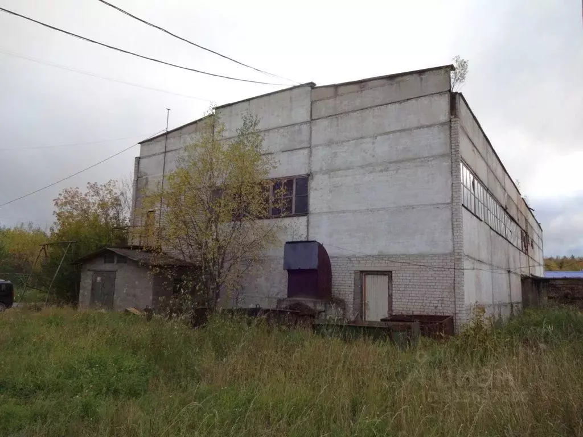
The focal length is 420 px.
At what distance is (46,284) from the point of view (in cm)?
2034

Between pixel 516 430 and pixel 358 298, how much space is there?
9.31 m

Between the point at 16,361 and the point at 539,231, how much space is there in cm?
3945

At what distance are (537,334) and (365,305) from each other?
17.9 feet

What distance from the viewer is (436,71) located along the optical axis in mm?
12805

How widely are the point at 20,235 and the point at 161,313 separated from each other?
142 feet

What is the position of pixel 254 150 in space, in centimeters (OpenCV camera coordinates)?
(-133, -243, 1500)

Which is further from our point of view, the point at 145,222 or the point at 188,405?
the point at 145,222

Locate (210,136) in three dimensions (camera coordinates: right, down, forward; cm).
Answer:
(-317, -323, 1650)

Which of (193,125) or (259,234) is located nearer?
(259,234)

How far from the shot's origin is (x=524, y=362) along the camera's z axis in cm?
548

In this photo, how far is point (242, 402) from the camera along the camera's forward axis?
4934 millimetres

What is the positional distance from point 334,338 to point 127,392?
3.49m

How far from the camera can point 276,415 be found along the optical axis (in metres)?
4.65

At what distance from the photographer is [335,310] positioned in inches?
522

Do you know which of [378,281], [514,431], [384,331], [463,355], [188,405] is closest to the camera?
[514,431]

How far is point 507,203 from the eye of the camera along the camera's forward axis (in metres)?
21.1

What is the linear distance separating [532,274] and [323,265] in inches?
814

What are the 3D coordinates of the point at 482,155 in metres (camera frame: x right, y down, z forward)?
(7.23, -2.40, 15.90)

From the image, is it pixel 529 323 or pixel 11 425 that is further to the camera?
pixel 529 323

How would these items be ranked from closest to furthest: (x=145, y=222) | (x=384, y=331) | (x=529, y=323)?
(x=384, y=331) < (x=529, y=323) < (x=145, y=222)

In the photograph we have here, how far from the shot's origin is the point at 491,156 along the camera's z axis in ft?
58.3

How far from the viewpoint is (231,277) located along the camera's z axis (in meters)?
14.4
